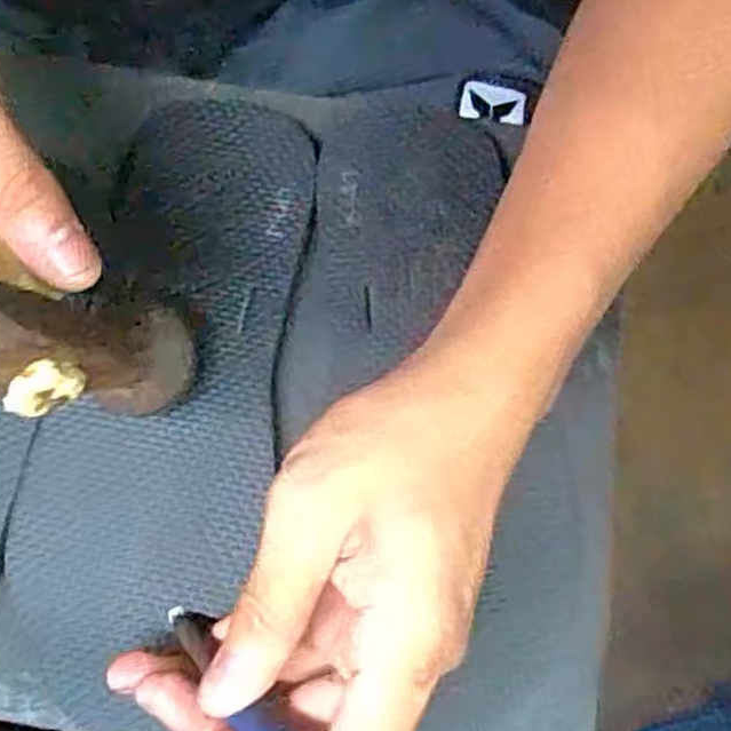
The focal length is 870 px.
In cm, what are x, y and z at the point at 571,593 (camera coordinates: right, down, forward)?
(7.3, 8.1, 31.4)

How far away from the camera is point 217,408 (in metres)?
0.326

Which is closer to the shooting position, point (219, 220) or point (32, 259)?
point (32, 259)

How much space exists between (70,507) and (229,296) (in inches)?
3.93

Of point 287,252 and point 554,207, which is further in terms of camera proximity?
point 287,252

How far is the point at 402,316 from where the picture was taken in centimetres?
33.6

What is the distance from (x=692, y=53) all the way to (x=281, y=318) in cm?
16.8

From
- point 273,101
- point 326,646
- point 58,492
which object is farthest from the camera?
point 273,101

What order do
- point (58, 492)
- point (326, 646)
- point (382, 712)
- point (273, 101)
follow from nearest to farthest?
point (382, 712)
point (326, 646)
point (58, 492)
point (273, 101)

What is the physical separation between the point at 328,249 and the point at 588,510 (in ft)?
0.462

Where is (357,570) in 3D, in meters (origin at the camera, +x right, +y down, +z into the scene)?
(-0.002, 0.057, 0.242)

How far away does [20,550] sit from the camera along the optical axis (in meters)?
0.312

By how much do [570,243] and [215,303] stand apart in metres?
0.140

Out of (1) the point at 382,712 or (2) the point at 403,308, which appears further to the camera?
(2) the point at 403,308

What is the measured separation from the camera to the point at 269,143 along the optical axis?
359 millimetres

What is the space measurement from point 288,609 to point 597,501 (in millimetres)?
138

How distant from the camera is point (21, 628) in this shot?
12.08 inches

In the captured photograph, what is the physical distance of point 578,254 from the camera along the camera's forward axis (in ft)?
0.892

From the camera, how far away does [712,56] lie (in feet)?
0.898

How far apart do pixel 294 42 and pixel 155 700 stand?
294 millimetres

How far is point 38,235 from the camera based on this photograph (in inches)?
9.37

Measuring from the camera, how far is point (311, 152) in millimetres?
355

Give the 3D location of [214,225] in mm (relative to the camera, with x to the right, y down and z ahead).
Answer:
(-61, -56, 347)
